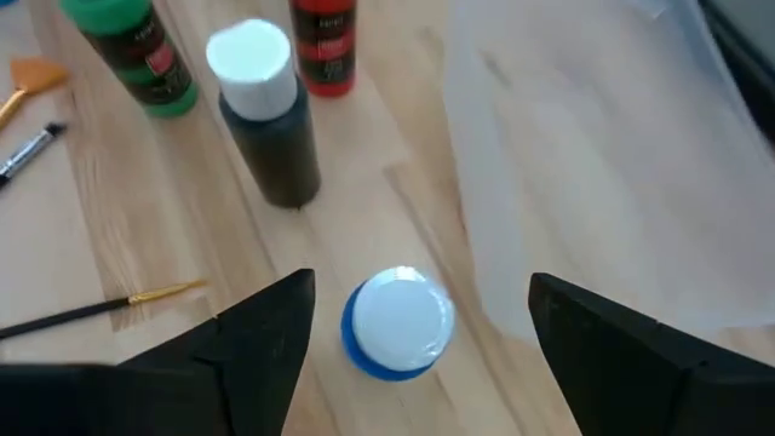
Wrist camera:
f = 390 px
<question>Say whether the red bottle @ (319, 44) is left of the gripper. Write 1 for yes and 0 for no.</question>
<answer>1</answer>
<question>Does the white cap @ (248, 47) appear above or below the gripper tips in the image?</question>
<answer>above</answer>
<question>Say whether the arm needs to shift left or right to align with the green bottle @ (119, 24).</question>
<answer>left</answer>
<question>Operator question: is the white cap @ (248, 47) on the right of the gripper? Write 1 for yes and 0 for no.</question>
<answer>0</answer>
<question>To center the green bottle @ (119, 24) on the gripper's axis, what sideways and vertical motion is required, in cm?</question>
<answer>left: 12.7 / up: 7.6</answer>
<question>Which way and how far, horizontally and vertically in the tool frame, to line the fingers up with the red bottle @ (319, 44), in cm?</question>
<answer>left: 4.6 / up: 6.9</answer>
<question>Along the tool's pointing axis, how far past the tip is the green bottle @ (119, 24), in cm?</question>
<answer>9.2</answer>
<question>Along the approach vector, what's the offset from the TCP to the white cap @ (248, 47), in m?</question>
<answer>0.040</answer>
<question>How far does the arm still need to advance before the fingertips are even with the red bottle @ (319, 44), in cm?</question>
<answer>12.3</answer>
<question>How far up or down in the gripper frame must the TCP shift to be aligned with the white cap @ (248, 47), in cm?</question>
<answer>up: 6.3</answer>
